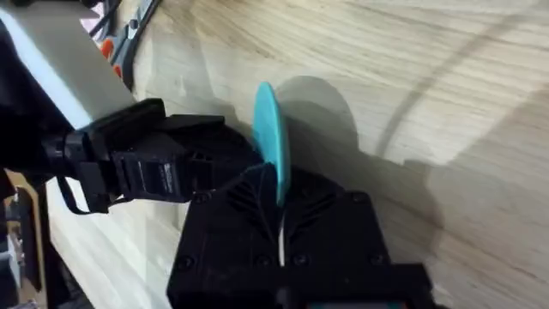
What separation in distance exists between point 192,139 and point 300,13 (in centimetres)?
12.6

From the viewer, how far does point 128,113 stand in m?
0.247

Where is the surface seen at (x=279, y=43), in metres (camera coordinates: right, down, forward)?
(0.001, -0.082, 0.242)

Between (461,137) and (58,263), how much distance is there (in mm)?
1565

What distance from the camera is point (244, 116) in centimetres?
28.0

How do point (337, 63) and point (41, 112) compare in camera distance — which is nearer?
point (337, 63)

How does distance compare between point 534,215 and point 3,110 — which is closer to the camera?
point 534,215

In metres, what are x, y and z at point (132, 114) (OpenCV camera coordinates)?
(-0.115, -0.028, 0.247)

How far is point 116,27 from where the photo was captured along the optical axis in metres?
0.412

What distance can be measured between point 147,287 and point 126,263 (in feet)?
0.223

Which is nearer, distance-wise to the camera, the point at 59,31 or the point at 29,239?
the point at 59,31

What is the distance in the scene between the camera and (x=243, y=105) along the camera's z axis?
279 millimetres

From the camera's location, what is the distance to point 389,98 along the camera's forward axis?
0.193 meters

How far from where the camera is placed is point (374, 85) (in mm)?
199

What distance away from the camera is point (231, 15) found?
0.271m

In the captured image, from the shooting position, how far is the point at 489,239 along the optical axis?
0.560 ft

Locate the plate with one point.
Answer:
[274, 141]
